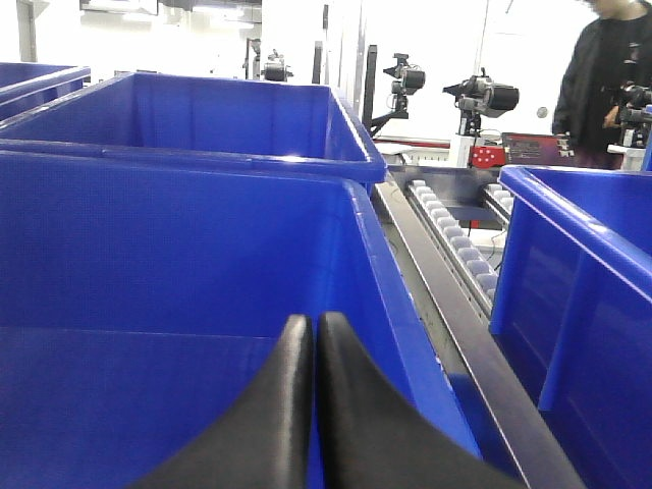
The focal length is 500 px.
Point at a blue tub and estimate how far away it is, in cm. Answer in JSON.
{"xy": [572, 320], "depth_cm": 37.6}
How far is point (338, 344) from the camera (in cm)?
9.8
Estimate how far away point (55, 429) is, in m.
0.354
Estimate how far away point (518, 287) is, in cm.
46.6
